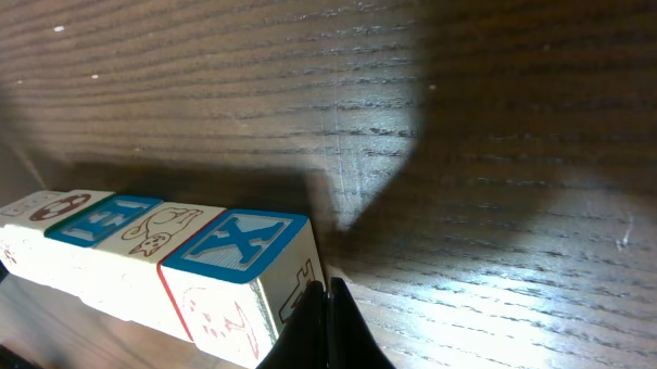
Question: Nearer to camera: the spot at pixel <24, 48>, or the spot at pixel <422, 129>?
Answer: That would be the spot at pixel <422, 129>.

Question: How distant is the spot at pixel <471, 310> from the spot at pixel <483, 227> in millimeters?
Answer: About 25 millimeters.

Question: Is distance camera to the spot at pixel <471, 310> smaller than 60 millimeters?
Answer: No.

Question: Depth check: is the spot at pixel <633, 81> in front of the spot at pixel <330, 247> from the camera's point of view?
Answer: Yes.

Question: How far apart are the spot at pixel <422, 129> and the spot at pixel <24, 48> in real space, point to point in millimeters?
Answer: About 141 millimeters apart.

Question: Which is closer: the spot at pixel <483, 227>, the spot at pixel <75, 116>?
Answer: the spot at pixel <483, 227>

